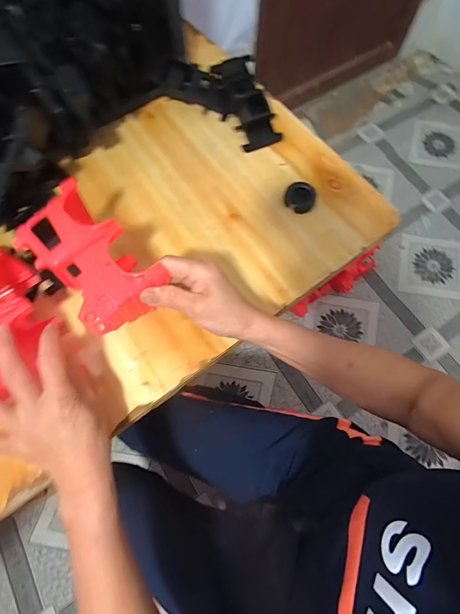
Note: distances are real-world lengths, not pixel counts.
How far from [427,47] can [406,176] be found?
62.5 centimetres

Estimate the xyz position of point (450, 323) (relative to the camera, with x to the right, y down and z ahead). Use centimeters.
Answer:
(66.6, 5.0, 97.4)

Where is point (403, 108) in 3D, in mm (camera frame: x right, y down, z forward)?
(668, -763, 1242)

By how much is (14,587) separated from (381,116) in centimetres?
177.4

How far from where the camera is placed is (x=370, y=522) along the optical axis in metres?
0.231

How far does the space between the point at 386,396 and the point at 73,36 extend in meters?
0.541

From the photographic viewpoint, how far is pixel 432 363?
36.73 inches

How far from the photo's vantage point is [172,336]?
40.3 centimetres

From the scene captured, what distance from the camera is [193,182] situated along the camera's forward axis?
48.8 cm

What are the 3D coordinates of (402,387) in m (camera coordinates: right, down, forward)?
(0.173, 0.081, 0.324)

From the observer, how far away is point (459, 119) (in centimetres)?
122.1

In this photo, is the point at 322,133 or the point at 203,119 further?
the point at 322,133

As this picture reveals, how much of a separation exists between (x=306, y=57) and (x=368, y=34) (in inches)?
10.80

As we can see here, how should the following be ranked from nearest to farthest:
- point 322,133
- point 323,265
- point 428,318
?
1. point 323,265
2. point 428,318
3. point 322,133

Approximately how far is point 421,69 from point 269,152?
137.3 centimetres

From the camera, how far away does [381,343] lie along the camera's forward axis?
3.122 ft

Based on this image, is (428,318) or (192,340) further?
(428,318)

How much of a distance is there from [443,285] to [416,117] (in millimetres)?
695

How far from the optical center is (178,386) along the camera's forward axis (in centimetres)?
38.4

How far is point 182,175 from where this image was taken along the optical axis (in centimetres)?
49.2

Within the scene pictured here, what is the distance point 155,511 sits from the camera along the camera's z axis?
0.455 meters

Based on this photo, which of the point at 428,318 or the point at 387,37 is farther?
the point at 387,37

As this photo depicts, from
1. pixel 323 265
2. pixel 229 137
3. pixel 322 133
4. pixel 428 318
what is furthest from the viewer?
pixel 322 133
